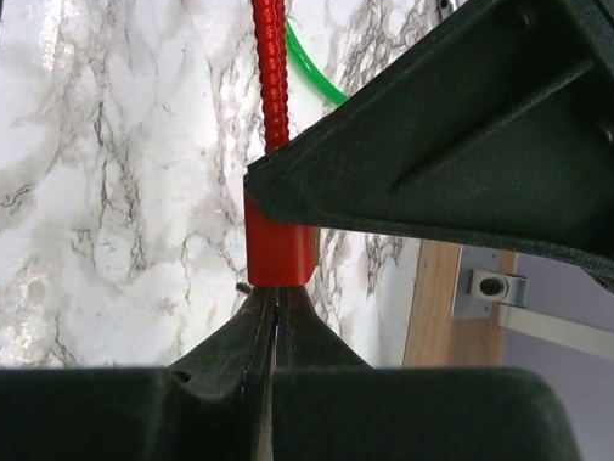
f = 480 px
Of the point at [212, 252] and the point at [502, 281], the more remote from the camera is the point at [502, 281].
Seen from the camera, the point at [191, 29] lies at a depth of 0.365 m.
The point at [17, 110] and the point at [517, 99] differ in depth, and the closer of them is the point at [517, 99].
